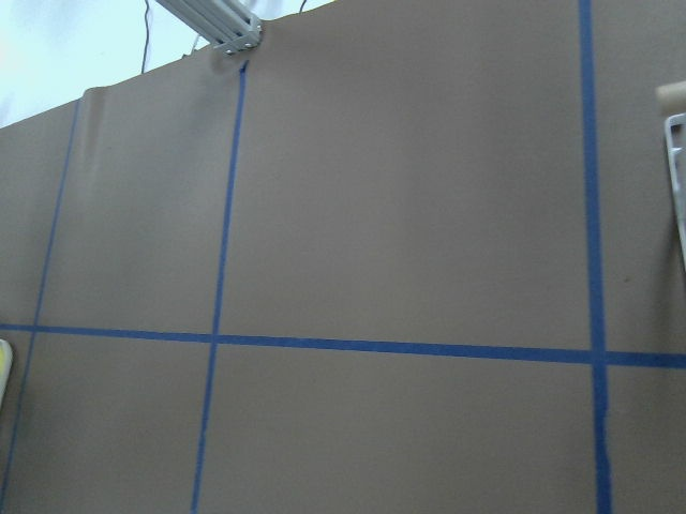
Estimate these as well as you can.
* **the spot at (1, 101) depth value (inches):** 51.8
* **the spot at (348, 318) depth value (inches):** 18.8
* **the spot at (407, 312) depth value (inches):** 17.6
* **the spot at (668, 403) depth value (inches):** 13.1
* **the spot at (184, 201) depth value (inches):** 25.5
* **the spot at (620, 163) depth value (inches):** 15.0
